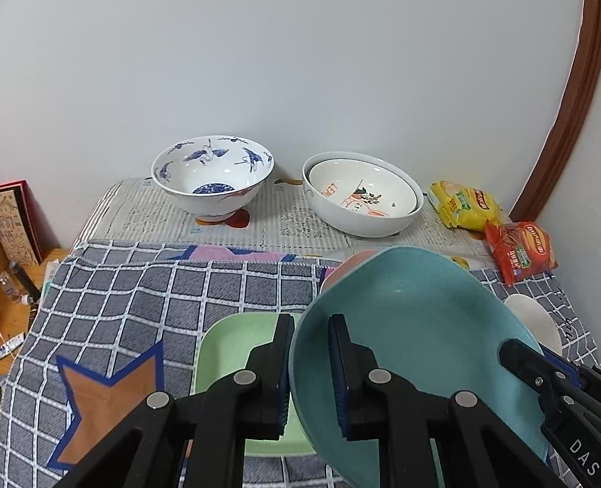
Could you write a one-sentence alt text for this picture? Black robot grippers hold a teal dish above a cloth-covered table set with bowls, a green plate and two snack bags.
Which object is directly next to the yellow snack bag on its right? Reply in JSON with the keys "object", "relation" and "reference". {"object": "red snack bag", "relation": "next to", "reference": "yellow snack bag"}
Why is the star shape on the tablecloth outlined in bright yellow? It isn't; the star's outline is blue.
what depth is the teal plate at (x=411, y=345) at 145 mm
